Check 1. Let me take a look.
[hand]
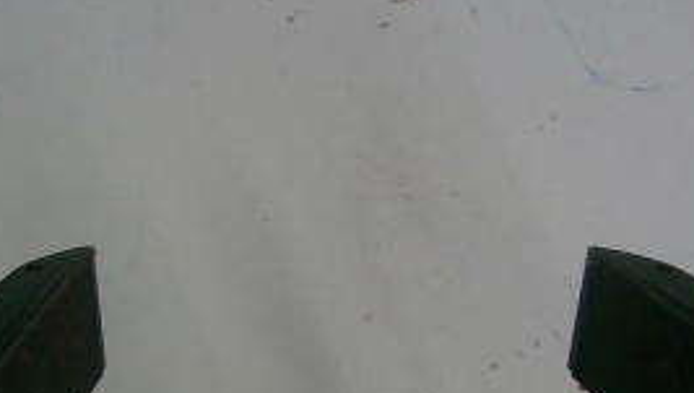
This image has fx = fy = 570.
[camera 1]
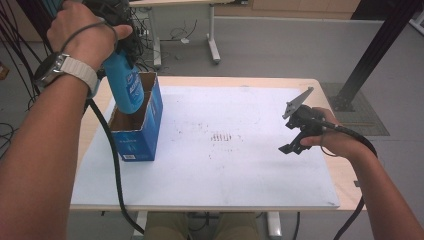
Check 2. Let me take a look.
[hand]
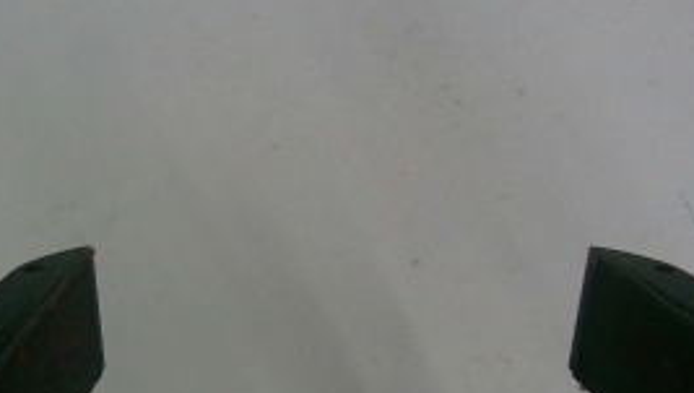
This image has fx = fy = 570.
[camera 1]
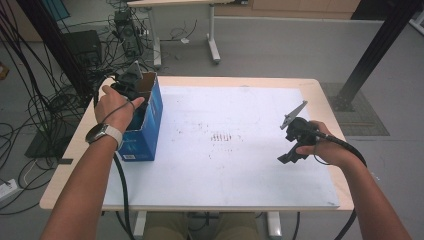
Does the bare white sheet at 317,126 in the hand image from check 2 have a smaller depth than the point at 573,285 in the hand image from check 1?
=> yes
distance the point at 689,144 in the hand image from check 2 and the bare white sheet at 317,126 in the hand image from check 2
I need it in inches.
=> ~4.6 inches
